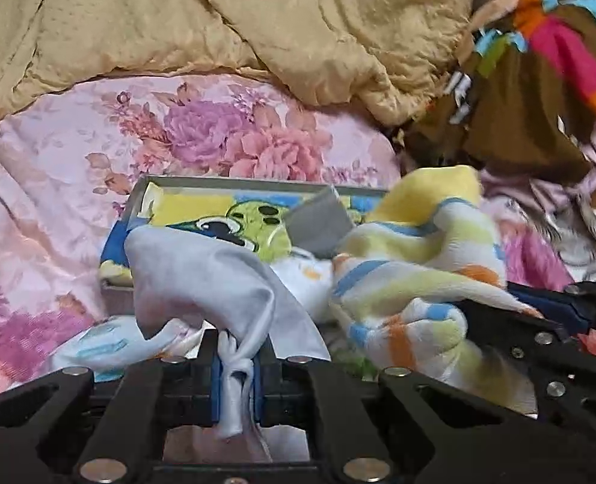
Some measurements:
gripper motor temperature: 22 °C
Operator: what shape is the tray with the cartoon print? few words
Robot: Rectangular
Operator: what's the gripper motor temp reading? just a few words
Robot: 22 °C
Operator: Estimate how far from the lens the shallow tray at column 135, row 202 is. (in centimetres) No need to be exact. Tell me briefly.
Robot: That's 49 centimeters.
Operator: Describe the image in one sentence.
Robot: Black gripper parts are in front of a pale cloth and a striped fuzzy cloth, with a cartoon-printed tray behind them on pink floral bedding.
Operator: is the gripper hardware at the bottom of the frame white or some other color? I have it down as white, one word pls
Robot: Black
